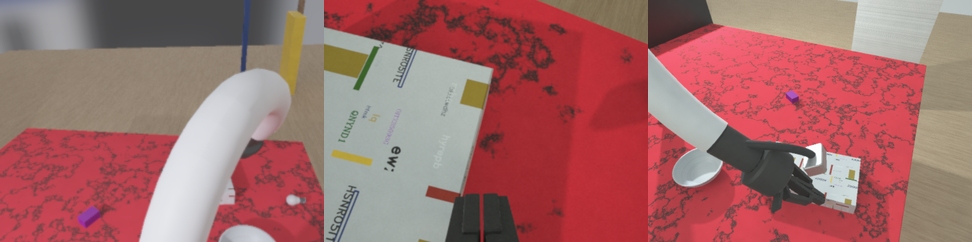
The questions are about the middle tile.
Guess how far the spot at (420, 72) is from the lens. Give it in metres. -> 0.139 m, roughly.
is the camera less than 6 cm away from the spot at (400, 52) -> No
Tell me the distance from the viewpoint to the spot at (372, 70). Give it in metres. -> Close to 0.137 m.
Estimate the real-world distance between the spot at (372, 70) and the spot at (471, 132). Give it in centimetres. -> Best guess: 5.7 cm.
